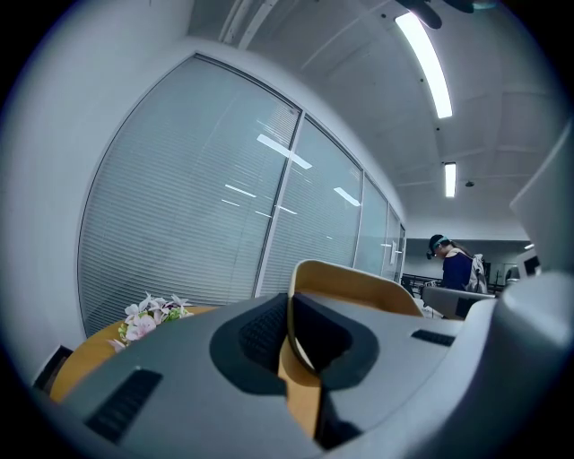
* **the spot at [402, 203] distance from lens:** 115 inches
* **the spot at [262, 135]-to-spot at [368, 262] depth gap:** 34 inches
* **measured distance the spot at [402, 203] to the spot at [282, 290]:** 150 inches
